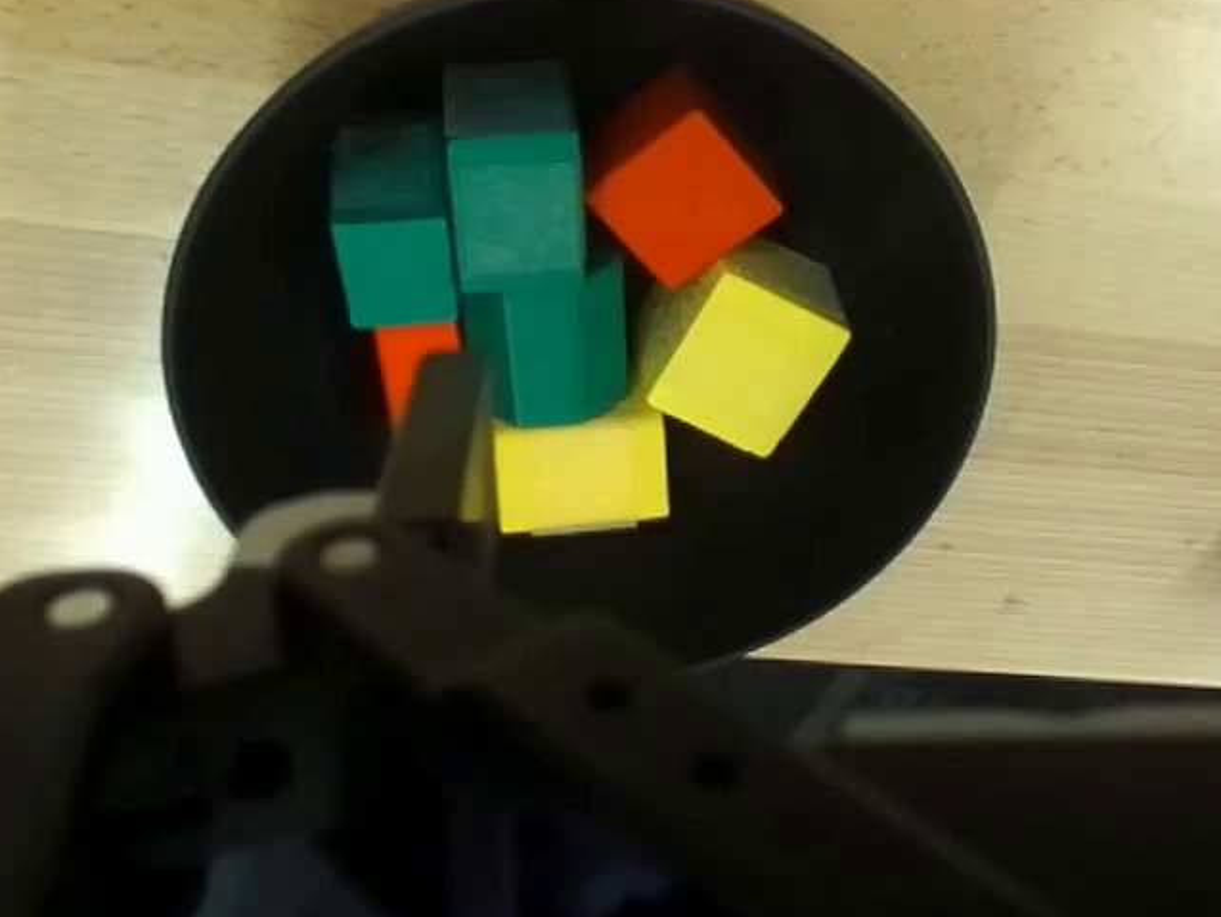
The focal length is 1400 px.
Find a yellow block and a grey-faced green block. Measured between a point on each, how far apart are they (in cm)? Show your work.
Yellow block: pixel (745, 335), depth ≈ 30.6 cm
Grey-faced green block: pixel (508, 102), depth ≈ 29.7 cm
Offset across the image ≈ 7.1 cm
Depth offset = 30.6 - 29.7 = 0.9 cm
Distance = √(offset across the image² + depth offset²) = √(7.1² + 0.9²) = 7.2 cm
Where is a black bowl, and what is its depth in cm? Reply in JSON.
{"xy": [787, 527], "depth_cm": 33.6}
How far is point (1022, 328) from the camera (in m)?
0.365
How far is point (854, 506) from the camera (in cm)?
32.6
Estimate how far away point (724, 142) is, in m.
0.293
